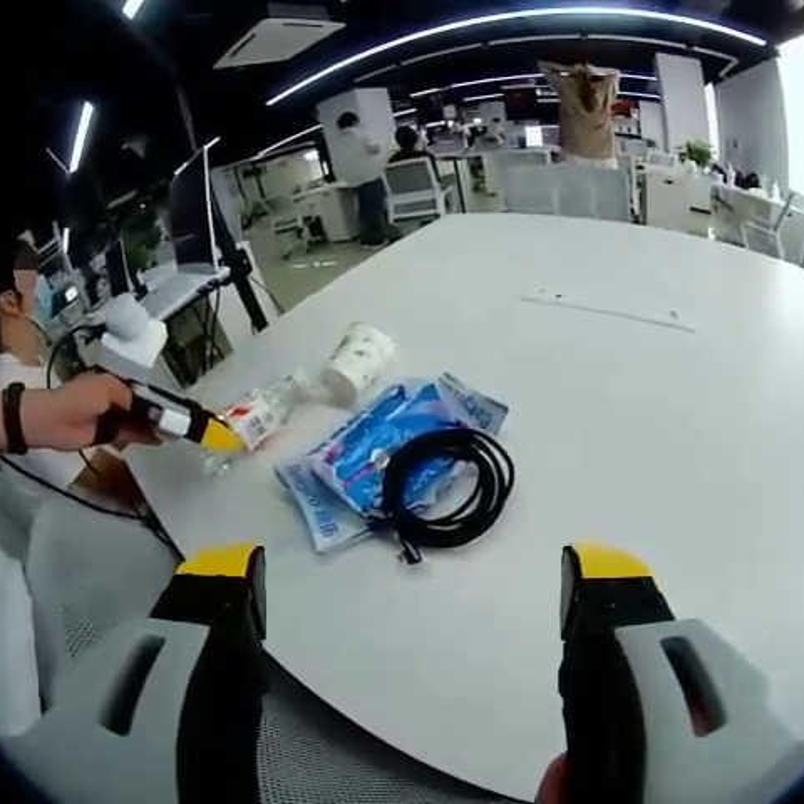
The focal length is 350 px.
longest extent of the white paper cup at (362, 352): 10.0 cm.
